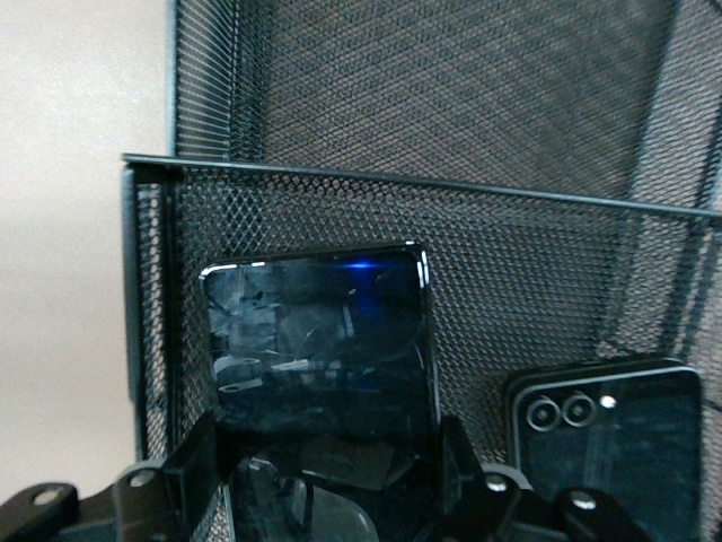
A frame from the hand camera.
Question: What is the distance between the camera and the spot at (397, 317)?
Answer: Approx. 13.8 centimetres.

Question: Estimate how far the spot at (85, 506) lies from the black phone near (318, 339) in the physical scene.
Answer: Approx. 7.3 centimetres.

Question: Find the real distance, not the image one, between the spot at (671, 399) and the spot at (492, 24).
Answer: Approx. 22.0 centimetres.

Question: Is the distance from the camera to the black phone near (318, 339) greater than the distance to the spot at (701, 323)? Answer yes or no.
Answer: No.

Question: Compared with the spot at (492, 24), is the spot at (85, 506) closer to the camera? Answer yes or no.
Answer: Yes.

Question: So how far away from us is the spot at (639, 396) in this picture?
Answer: Approx. 15.4 centimetres.

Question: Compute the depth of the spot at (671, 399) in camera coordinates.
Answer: Approx. 15.5 centimetres.

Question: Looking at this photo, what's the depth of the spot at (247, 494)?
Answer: Approx. 14.1 centimetres.

